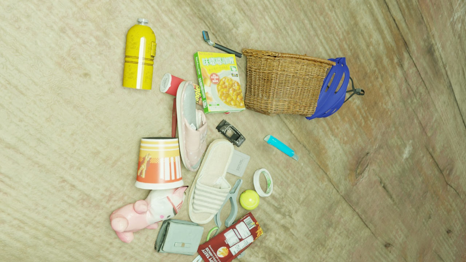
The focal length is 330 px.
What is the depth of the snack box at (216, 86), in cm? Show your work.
Edges: (213, 52), (225, 113)
True size ≈ 17.2 cm
Apparent size = √((225 - 213)² + (113 - 52)²) = 62 px
Depth = focal length · true size / apparent size = 330 · 17.2 / 62 = 91.5 cm
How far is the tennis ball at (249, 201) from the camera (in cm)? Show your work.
Edges: (249, 189), (249, 210)
True size ≈ 6.8 cm
Apparent size = 210 - 189 = 21 px
Depth = focal length · true size / apparent size = 330 · 6.8 / 21 = 106.9 cm
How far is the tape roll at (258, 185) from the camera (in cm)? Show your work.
Edges: (262, 168), (262, 197)
True size ≈ 9.6 cm
Apparent size = 197 - 168 = 29 px
Depth = focal length · true size / apparent size = 330 · 9.6 / 29 = 109.2 cm
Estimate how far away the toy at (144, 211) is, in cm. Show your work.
Edges: (111, 227), (187, 186)
True size ≈ 23.1 cm
Apparent size = √((187 - 111)² + (227 - 186)²) = 86 px
Depth = focal length · true size / apparent size = 330 · 23.1 / 86 = 88.6 cm
